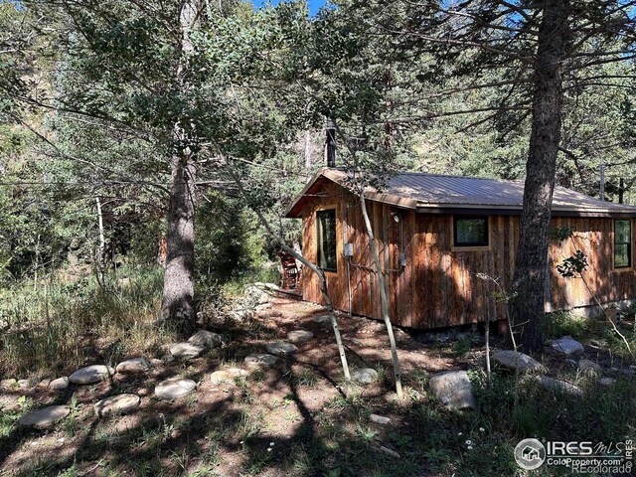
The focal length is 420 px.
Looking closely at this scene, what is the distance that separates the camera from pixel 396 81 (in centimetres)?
1325

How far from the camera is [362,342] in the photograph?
20.3ft

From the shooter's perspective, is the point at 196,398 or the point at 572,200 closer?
the point at 196,398

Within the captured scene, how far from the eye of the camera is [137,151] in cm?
734

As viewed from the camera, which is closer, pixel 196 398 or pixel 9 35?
pixel 196 398

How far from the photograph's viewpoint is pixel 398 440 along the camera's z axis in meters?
3.36

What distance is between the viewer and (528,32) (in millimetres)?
5484

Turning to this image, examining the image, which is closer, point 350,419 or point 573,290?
point 350,419

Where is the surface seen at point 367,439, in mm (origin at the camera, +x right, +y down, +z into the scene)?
(387, 1582, 3322)

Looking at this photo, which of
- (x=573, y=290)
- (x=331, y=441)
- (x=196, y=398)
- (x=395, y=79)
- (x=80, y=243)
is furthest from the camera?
(x=395, y=79)

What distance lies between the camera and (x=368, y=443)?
326cm

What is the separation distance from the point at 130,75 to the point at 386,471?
13.6ft

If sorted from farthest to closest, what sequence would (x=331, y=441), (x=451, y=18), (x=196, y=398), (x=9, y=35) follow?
1. (x=451, y=18)
2. (x=9, y=35)
3. (x=196, y=398)
4. (x=331, y=441)

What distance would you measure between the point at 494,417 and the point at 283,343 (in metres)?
2.99

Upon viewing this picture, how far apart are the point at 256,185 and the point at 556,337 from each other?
5581mm

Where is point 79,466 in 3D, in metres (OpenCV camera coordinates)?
(-1.72, 1.65, 3.06)

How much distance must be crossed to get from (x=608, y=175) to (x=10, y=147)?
1794 cm

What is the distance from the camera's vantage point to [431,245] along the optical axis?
6.64m

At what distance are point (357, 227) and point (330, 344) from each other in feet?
8.11

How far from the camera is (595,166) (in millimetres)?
14750

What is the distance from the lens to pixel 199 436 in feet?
11.3

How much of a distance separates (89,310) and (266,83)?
402 cm

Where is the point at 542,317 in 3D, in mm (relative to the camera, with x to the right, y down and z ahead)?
(2881, 1016, 5434)
